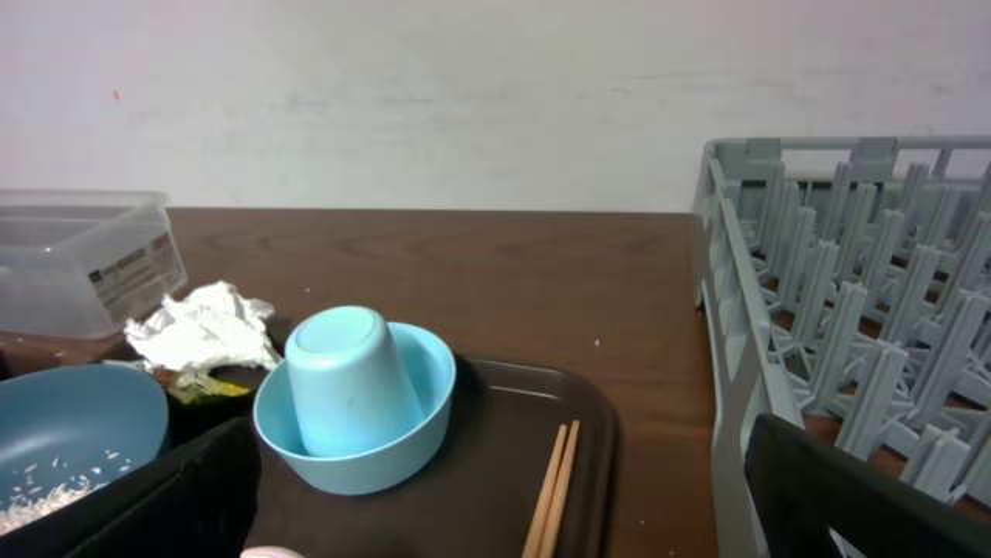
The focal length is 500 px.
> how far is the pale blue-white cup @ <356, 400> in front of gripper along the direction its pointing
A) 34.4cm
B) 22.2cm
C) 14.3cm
C
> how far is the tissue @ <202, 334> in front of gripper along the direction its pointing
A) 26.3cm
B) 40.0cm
A
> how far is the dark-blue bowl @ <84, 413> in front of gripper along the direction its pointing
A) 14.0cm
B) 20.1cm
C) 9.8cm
B
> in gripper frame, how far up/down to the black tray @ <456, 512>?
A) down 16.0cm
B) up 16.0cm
A
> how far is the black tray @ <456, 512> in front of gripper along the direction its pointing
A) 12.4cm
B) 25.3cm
A
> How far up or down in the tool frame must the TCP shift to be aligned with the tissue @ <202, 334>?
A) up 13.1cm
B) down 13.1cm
B
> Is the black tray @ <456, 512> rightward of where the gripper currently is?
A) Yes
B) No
B
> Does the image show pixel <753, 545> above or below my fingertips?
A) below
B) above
A
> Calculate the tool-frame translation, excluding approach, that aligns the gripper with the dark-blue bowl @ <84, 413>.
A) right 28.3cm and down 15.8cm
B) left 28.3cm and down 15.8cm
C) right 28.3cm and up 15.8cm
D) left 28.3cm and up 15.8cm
B
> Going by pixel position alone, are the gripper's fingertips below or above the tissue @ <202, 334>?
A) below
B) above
A
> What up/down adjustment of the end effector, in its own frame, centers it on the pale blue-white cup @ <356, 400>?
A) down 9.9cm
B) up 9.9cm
A
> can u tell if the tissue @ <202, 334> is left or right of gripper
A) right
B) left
B
